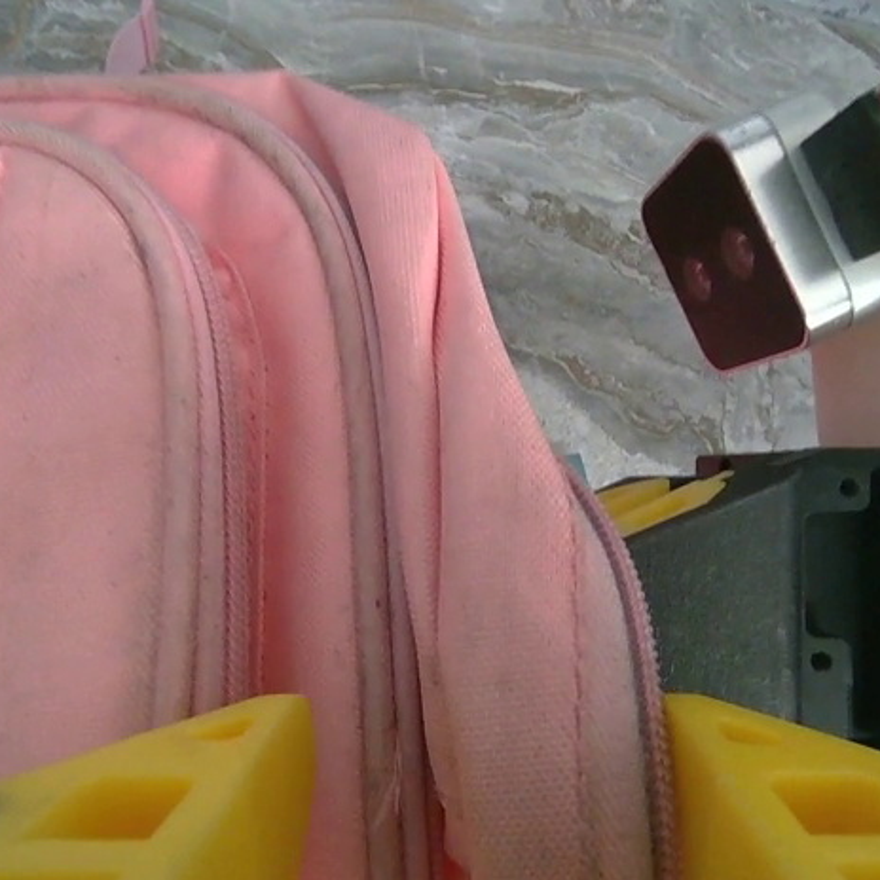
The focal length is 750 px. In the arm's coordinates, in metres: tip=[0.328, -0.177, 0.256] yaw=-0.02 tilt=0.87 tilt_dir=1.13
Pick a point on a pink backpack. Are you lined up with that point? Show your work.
Pink backpack: pixel (203, 446)
Going straight down, the gripper lands at: (482, 736)
Error right in the picture ≈ -0.036 m
Error up in the picture ≈ 0.038 m
Picture right, in the arm's axes = (cos(yaw), sin(yaw)) = (cos(-0.02), sin(-0.02)) = (1.000, -0.020)
Picture up, in the arm's axes = (-sin(yaw), cos(yaw)) = (0.020, 1.000)
Move = error right × picture right + error up × picture up = -0.036 × (1.000, -0.020) + 0.038 × (0.020, 1.000) = (-0.035, 0.039) m
Target = tip + move = (0.328, -0.177) + (-0.035, 0.039) = (0.293, -0.138) m
Length of the move = √((-0.035)² + 0.039²) = 0.052 m
Lined up (within 0.02 m)? 0.052 ≥ 0.02, so no
